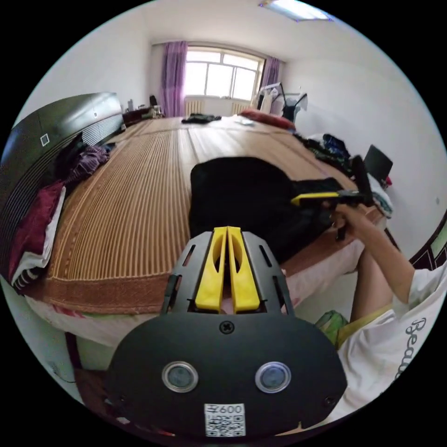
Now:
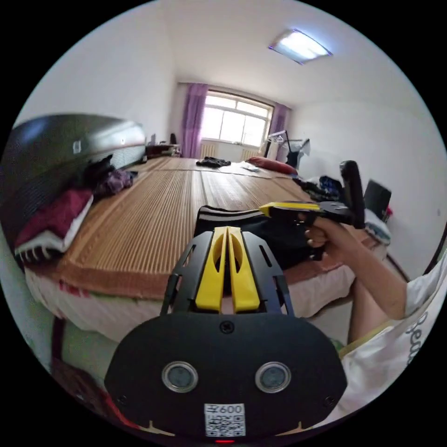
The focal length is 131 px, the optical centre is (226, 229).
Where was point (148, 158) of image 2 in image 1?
[126, 125]
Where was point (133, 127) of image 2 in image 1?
[106, 99]
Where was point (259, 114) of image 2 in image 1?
[249, 67]
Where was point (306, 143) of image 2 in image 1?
[303, 97]
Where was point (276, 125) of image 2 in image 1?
[269, 77]
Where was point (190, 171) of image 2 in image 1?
[175, 130]
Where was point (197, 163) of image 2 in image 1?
[182, 121]
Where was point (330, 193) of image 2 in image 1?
[335, 153]
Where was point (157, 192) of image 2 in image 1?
[137, 160]
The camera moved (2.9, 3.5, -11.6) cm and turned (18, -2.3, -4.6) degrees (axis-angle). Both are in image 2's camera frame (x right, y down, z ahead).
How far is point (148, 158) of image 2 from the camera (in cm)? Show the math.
In image 1: (126, 125)
Lens distortion: too large to triangulate
Estimated depth ≈ 231.8 cm
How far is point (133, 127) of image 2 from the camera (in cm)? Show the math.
In image 1: (106, 99)
Lens distortion: too large to triangulate
Estimated depth ≈ 159.5 cm
